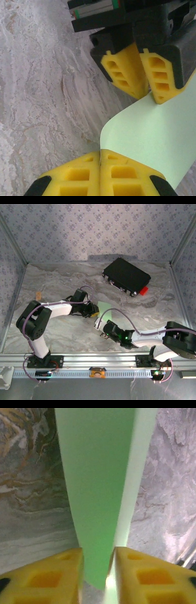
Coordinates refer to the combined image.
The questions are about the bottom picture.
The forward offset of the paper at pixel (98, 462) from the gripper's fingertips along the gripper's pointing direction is 0.027 meters.
